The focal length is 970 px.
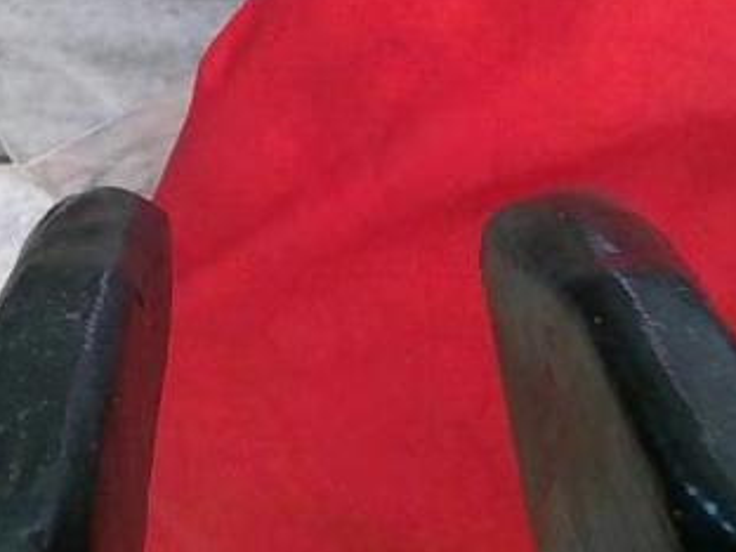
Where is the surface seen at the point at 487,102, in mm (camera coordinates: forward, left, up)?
(318, -39, 58)

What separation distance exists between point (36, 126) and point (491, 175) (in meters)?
0.432

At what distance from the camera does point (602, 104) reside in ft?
0.965

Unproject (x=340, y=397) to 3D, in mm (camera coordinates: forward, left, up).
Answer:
(378, 11, -46)

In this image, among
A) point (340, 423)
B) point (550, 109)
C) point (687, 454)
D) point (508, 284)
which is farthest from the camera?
point (340, 423)

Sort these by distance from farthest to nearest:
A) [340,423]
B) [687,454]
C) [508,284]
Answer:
1. [340,423]
2. [508,284]
3. [687,454]

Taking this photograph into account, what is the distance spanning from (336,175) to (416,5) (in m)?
0.068

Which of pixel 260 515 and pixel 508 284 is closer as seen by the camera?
pixel 508 284

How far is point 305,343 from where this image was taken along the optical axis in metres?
0.379

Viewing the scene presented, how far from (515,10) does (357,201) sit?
88mm

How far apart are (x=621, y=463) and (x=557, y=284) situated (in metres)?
0.018

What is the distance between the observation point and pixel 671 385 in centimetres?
6.7

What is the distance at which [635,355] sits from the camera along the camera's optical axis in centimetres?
7.0

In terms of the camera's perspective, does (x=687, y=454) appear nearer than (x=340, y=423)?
Yes

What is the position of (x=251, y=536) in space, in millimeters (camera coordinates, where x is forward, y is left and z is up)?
(439, 53, -115)

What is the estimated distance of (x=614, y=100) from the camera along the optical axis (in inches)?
11.50

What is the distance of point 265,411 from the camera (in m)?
0.402

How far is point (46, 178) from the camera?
631mm

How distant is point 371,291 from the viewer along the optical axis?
1.172 feet

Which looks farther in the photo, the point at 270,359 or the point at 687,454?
the point at 270,359

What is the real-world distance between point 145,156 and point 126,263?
588 millimetres

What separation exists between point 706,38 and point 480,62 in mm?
71

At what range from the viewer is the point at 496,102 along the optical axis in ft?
1.035
